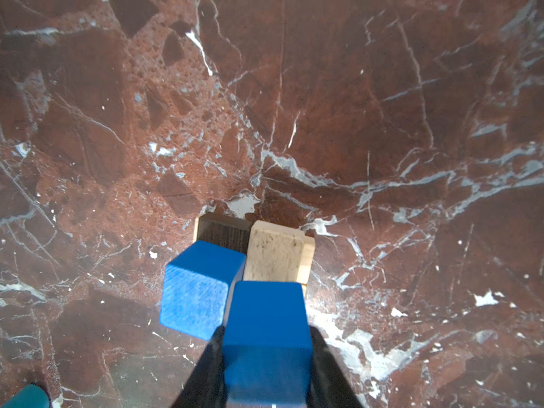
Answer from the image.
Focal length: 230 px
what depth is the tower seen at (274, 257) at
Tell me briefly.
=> It's roughly 124 millimetres from the lens.
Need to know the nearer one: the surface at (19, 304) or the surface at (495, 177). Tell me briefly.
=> That's the surface at (495, 177).
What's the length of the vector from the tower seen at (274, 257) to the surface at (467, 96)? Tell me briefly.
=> approx 130 millimetres
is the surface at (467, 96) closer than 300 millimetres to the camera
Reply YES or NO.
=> YES.
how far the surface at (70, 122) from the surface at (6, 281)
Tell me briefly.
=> roughly 151 millimetres
